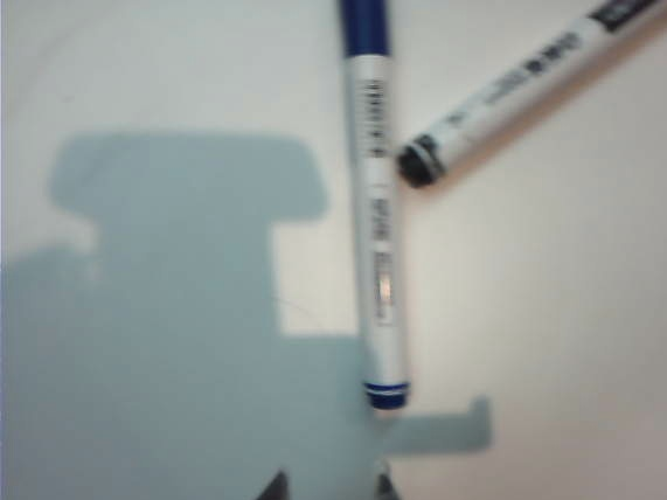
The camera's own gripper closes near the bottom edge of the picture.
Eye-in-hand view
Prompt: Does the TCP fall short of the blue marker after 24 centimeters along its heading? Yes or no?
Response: no

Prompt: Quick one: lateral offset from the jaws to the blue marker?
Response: 0.6 centimeters to the right

